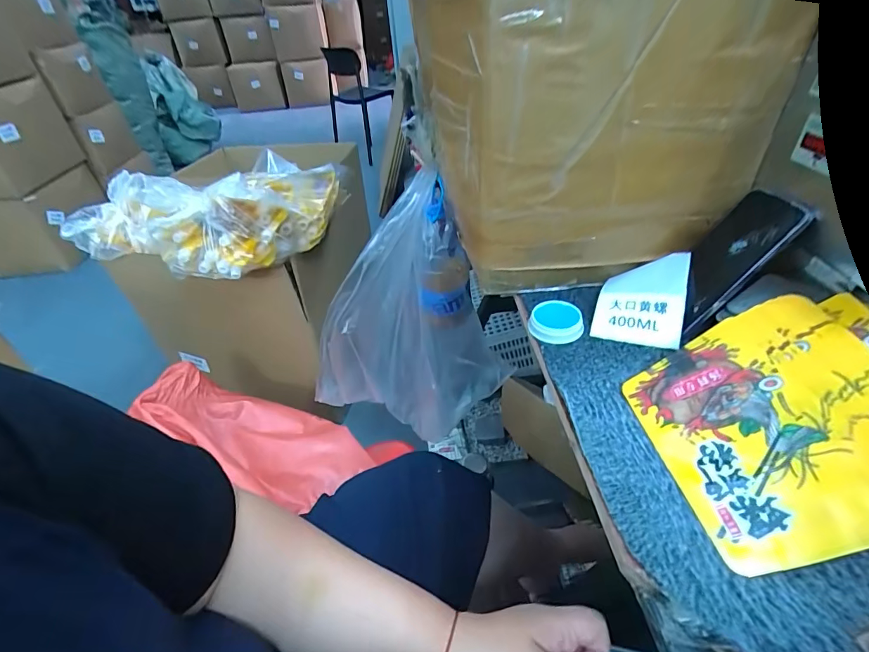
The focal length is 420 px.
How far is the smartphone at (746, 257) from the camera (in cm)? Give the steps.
Edge pixels: (680, 344), (813, 211)
Physical size across the line of sight ~ 20.3 cm
Apparent size = sqrt((813 - 680)**2 + (344 - 211)**2) = 188 px
Depth = focal length * physical size / apparent size = 420 * 20.3 / 188 = 45.4 cm
